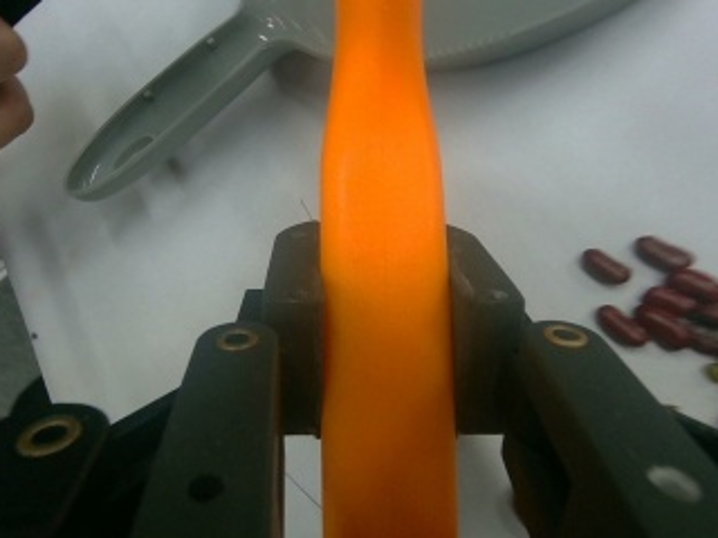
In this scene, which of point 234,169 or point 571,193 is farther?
point 234,169

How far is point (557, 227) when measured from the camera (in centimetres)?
16.9

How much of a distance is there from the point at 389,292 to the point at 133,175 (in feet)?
0.526

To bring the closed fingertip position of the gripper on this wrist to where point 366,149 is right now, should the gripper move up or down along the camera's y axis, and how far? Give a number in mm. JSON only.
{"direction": "up", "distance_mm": 25}

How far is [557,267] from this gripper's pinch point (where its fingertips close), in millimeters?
81

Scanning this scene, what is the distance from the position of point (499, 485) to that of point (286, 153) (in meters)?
0.150

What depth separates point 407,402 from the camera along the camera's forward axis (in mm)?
68

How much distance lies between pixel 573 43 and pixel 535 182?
59mm

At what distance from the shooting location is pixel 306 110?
21.4 centimetres

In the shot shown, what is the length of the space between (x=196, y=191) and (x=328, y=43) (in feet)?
0.285

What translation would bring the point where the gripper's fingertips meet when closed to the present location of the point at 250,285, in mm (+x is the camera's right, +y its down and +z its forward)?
(-47, 0, 83)

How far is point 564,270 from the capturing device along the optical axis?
0.164 metres

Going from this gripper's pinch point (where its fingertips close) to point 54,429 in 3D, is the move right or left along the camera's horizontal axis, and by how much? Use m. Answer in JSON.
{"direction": "left", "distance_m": 0.040}

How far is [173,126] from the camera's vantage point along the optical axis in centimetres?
18.4

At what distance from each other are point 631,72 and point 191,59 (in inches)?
6.55

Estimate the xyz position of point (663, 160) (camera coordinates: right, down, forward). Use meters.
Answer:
(0.101, -0.036, 0.166)

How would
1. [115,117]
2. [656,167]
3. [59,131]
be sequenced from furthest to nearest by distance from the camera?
[59,131] → [115,117] → [656,167]

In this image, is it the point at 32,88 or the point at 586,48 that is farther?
the point at 32,88

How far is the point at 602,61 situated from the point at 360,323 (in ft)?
0.546

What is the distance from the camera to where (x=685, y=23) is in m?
0.177

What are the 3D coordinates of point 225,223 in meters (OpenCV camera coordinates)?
(-0.058, -0.020, 0.208)

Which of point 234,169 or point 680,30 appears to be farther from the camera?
point 234,169

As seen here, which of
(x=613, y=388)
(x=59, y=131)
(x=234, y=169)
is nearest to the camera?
(x=613, y=388)

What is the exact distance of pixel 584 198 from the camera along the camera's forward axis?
6.66 inches

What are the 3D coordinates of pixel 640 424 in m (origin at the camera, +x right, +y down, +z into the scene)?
(0.030, 0.017, 0.054)

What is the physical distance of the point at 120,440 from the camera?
0.060m

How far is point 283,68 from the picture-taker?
0.739 feet
